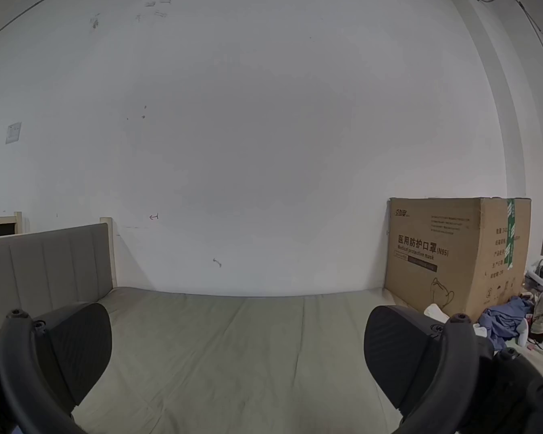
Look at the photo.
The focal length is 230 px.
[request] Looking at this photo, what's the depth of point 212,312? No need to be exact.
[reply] approximately 91 centimetres
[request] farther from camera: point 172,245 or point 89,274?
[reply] point 172,245
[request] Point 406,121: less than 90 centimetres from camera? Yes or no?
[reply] no
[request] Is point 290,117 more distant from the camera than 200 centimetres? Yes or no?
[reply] no
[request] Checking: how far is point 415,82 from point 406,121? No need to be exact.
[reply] approximately 33 centimetres
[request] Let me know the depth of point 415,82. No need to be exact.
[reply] approximately 115 centimetres
